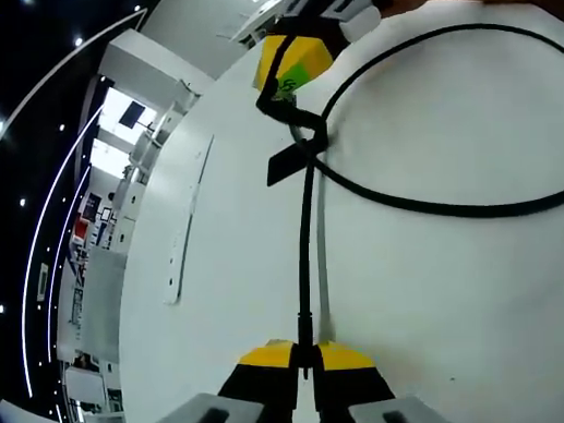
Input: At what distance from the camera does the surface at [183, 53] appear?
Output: 3863 mm
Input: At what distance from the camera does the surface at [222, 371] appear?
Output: 158 mm
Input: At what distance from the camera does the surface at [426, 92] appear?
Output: 123 mm
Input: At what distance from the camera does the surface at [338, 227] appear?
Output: 135 mm
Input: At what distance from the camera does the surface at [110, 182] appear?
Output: 5654 mm
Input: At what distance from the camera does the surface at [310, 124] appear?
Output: 159 mm
